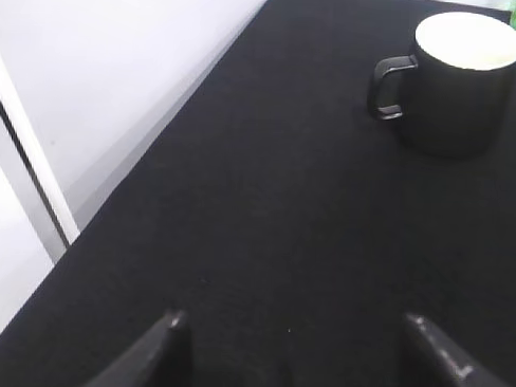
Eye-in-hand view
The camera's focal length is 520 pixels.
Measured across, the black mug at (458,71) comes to 10 cm.
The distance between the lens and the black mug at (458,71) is 38 cm.
